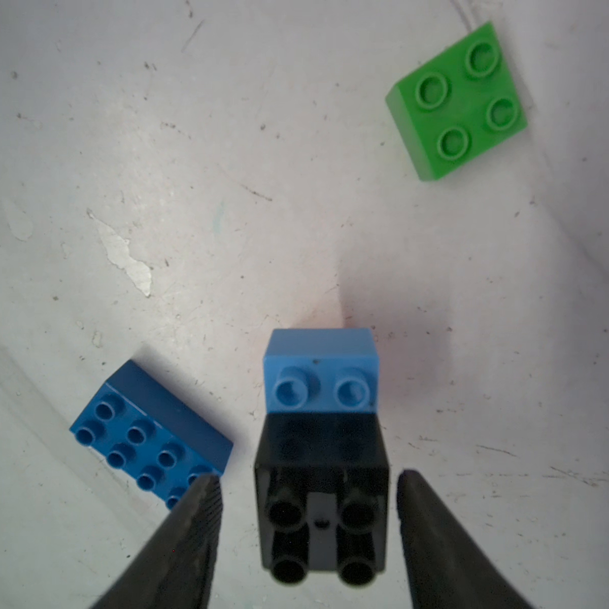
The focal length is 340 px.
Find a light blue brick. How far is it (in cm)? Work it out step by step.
Position in the image: (318, 364)
Edge pixels: (264, 370), (378, 370)
Span in pixels = 378 − 264 = 114 px
Real span ≈ 3.2 cm
Depth = focal length × real span / span in pixels = 340 × 3.2 / 114 = 9.5 cm
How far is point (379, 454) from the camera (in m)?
0.082
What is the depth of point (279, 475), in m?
0.080
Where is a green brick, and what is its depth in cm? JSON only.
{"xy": [454, 104], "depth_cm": 10.8}
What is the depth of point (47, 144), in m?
0.136
